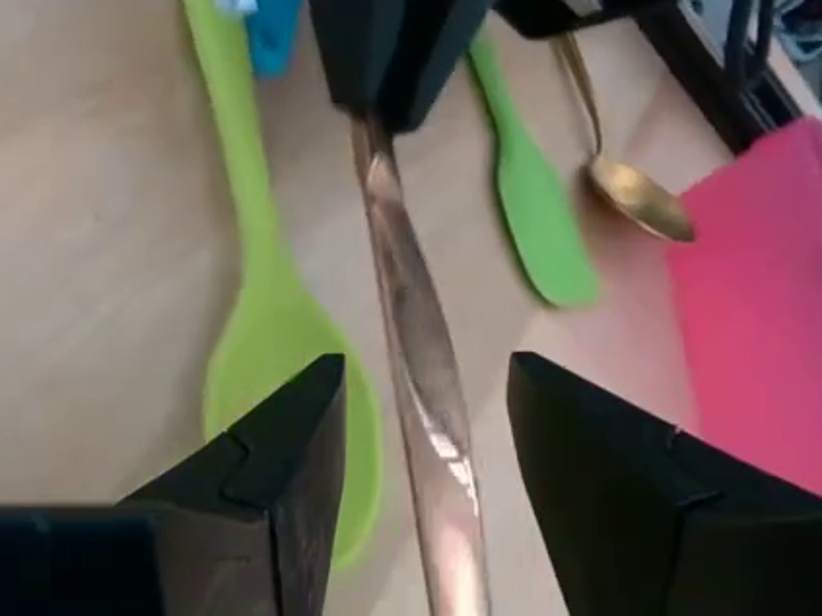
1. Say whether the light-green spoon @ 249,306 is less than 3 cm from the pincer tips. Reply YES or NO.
NO
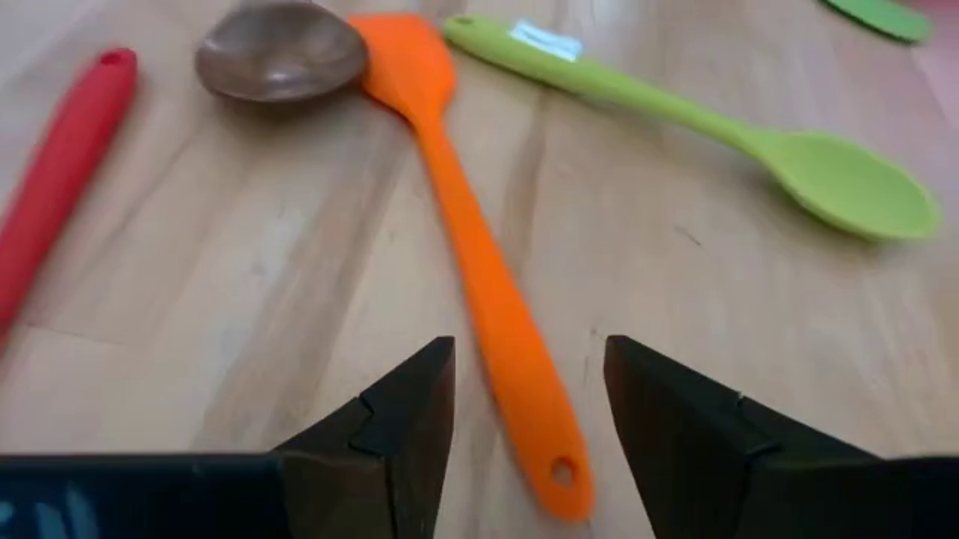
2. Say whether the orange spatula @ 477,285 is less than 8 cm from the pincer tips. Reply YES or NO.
YES
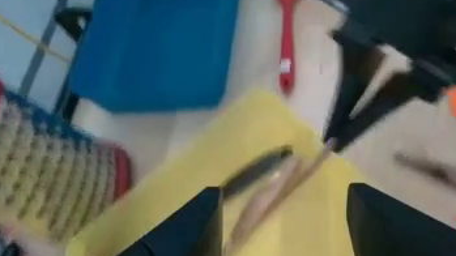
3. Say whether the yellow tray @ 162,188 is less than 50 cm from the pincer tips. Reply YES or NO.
YES
